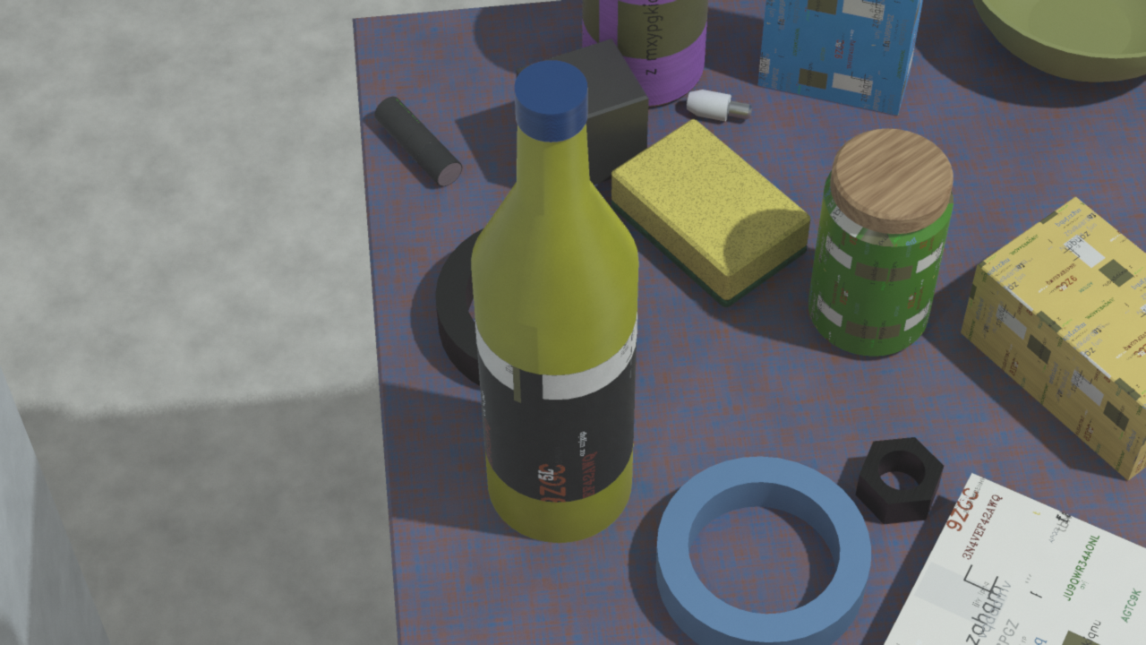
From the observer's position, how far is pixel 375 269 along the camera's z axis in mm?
1172

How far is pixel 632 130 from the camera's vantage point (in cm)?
118.2

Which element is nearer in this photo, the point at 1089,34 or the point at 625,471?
the point at 625,471

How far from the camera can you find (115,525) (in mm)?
2092

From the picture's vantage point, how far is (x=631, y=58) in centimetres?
120.7

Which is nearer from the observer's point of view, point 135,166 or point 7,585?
point 7,585

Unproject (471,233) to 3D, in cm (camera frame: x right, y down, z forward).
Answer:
(-5.8, -5.1, 118.7)

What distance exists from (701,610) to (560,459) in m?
0.103

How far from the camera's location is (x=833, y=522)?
1.043 metres

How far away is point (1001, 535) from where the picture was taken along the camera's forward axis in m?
1.035

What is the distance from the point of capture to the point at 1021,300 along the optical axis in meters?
1.078

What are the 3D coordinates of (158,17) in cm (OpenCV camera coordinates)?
(-50.5, -37.1, 251.9)

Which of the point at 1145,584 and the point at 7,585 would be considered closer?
the point at 1145,584

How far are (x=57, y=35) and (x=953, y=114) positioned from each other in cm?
153.9

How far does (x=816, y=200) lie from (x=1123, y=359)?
22.0 cm

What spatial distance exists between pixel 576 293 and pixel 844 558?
22.4 centimetres

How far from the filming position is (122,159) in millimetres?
2383
